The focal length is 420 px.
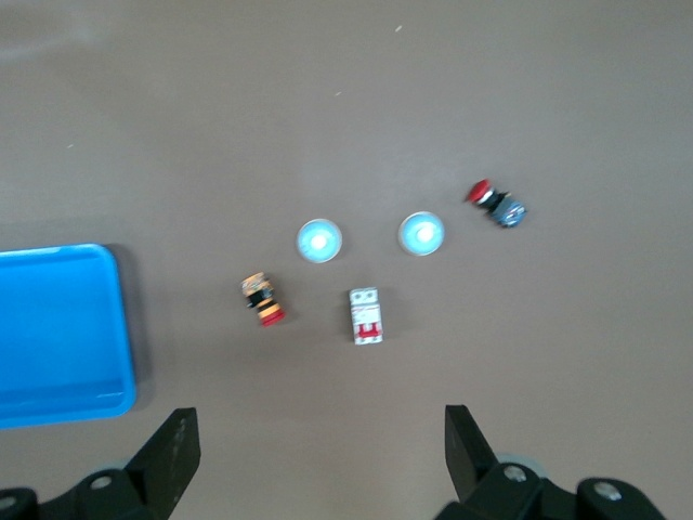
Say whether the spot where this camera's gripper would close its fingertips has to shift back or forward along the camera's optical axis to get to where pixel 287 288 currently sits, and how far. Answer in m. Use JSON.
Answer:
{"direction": "forward", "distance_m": 0.474}

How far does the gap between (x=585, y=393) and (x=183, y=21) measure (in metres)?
0.827

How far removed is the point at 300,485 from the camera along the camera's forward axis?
2.192ft

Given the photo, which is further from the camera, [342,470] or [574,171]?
[342,470]

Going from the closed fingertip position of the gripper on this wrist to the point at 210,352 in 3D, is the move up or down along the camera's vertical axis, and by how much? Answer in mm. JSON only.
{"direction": "down", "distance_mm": 81}

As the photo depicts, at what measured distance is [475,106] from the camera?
0.612m

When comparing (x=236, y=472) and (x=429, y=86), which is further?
(x=236, y=472)

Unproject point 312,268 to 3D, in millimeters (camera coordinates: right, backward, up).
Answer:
(-55, -635, -10)

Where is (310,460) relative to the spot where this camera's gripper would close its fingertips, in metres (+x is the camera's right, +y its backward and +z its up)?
(-0.051, -0.500, -0.257)

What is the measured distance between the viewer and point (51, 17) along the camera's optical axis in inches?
23.58

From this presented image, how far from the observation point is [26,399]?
64.9cm

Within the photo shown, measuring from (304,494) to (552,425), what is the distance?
0.411 meters

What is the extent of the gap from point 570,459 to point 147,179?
31.06 inches

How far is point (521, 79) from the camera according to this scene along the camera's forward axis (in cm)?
60.8

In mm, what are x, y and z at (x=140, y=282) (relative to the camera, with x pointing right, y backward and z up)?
(-318, -635, -31)

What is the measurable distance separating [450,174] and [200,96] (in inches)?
15.17

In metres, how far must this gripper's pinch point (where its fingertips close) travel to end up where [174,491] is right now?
0.057

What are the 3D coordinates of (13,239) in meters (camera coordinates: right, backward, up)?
(-0.507, -0.627, 0.033)

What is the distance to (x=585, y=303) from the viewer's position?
640 millimetres

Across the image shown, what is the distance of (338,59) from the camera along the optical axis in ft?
1.985

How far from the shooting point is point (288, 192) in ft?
2.050

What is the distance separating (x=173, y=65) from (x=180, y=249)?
26.9 centimetres

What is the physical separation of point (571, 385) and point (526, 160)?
35.5 centimetres

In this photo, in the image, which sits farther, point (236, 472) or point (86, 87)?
point (236, 472)

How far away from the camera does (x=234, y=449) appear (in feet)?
2.171
